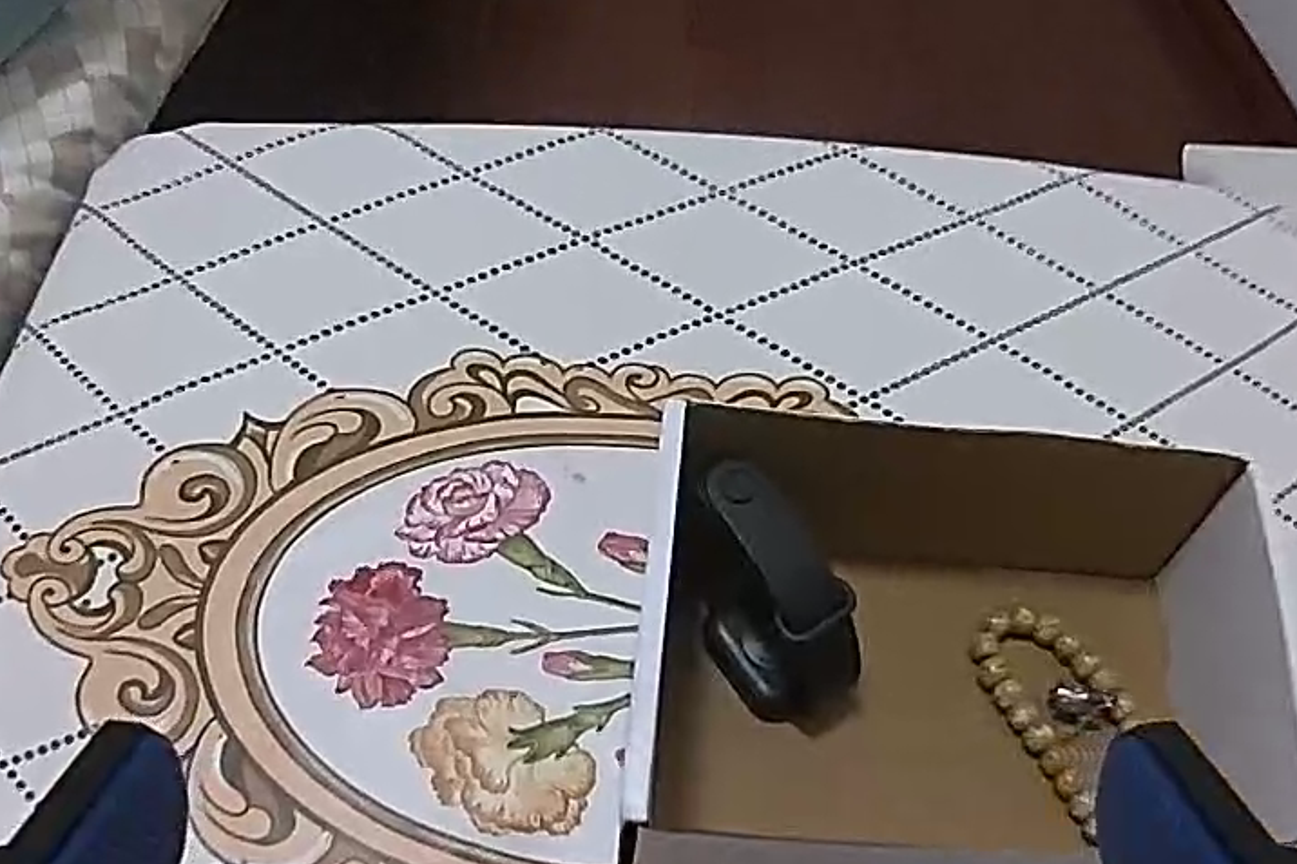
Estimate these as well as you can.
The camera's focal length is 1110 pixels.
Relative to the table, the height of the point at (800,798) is zero centimetres.
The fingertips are eighteen centimetres off the table.
